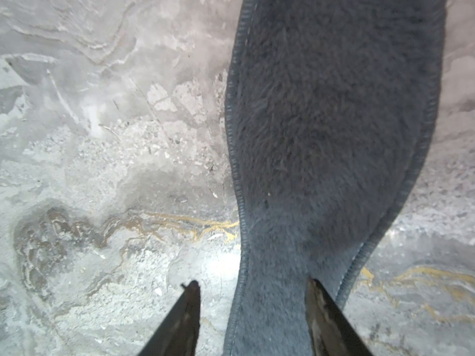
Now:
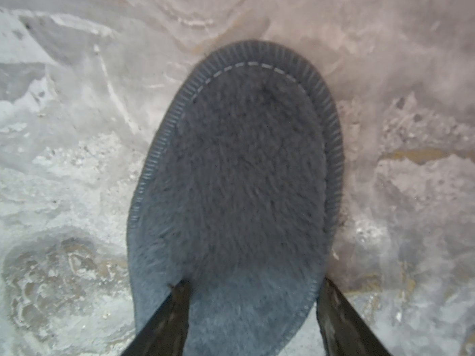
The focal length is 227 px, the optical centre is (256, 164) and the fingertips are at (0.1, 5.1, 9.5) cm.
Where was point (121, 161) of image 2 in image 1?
[73, 144]
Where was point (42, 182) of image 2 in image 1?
[29, 167]
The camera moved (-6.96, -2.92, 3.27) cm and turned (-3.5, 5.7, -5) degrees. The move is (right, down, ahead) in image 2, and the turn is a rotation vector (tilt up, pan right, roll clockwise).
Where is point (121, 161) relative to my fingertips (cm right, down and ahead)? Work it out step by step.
Same point in image 1: (73, 144)
Lens distortion: small
With the camera's turn undone = (73, 144) rotated by (3.5, -5.7, 5) degrees = (34, 109)
Disparity in x = 34 - 121 = -87 px
Pixels from centre = 34 - 256 = -222 px
Depth = (focal length * move right - pixels from centre * move ahead) / disparity = (227 * (-6.96) - (-222) * 3.27) / (-87) = (-1579.92 - (-725.94)) / (-87) = -853.98 / (-87) = 9.8 cm
Right of the camera = (x - centre x) * depth / focal length = (121 - 256) * 9.8 / 227 = -5.8 cm
Down from the camera = (y - centre y) * depth / focal length = (161 - 164) * 9.8 / 227 = -0.1 cm
Offset = (right, down, depth) - fingertips = (-5.8, -0.1, 9.8) - (0.1, 5.1, 9.5) = (-5.9, -5.2, 0.3) cm
Would closing now pinch that exact spot? no
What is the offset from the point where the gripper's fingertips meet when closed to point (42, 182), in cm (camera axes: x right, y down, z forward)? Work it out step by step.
Same point in image 1: (29, 167)
Lens distortion: small
With the camera's turn undone = (29, 167) rotated by (3.5, -5.7, 5) degrees = (-21, 129)
Disparity in x = -21 - 42 = -63 px
Pixels from centre = -21 - 256 = -277 px
Depth = (focal length * move right - pixels from centre * move ahead) / disparity = (227 * (-6.96) - (-277) * 3.27) / (-63) = (-1579.92 - (-905.79)) / (-63) = -674.13 / (-63) = 10.7 cm
Right of the camera = (x - centre x) * depth / focal length = (42 - 256) * 10.7 / 227 = -10.1 cm
Down from the camera = (y - centre y) * depth / focal length = (182 - 164) * 10.7 / 227 = 0.8 cm
Offset = (right, down, depth) - fingertips = (-10.1, 0.8, 10.7) - (0.1, 5.1, 9.5) = (-10.2, -4.3, 1.2) cm
Would closing now pinch that exact spot? no
